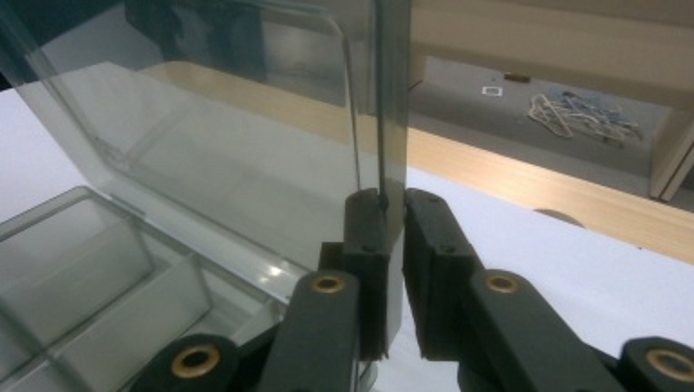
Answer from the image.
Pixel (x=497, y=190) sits 13 in from the camera.
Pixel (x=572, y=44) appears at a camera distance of 51 in.
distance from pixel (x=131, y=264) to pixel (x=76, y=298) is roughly 1 in
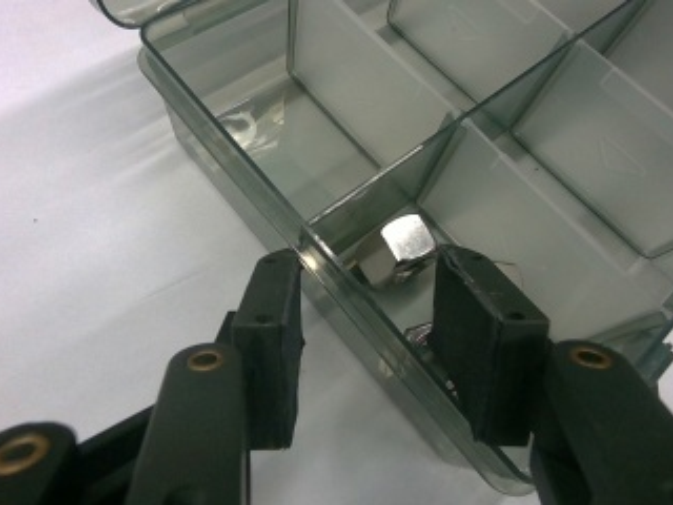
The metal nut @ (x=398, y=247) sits 5 in from the camera.
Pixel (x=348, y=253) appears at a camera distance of 5 in.
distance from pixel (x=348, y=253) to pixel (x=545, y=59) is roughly 3 in
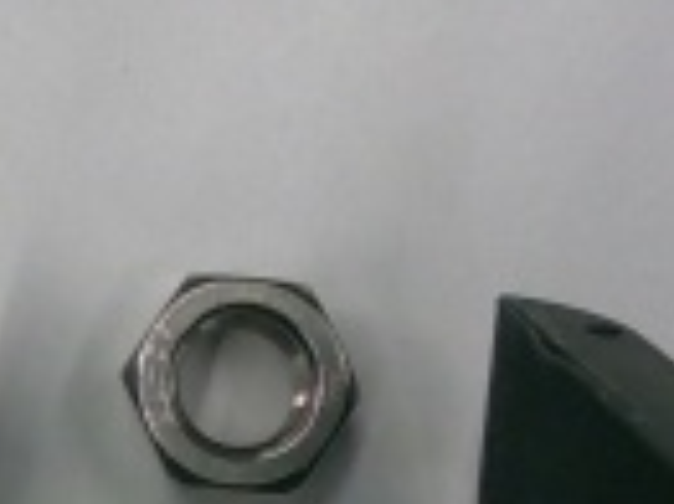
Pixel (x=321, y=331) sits 4 in from the camera.
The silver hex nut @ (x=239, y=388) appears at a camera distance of 5 in.
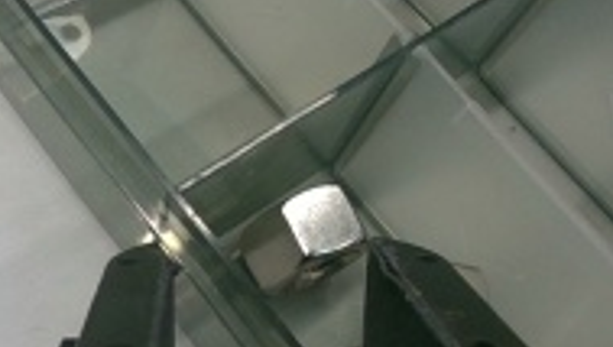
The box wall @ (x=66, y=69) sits 4 in from the camera.
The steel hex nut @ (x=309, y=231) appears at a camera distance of 4 in.
